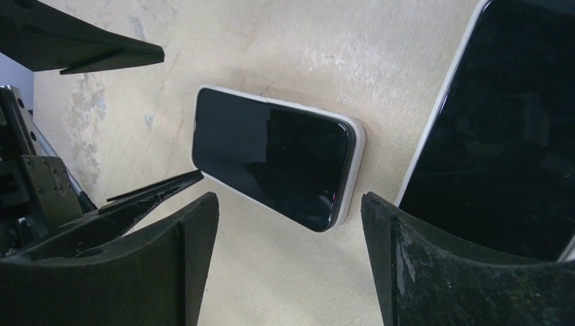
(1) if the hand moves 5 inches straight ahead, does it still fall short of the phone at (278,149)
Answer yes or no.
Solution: no
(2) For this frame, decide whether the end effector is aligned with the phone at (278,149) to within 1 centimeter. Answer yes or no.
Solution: no
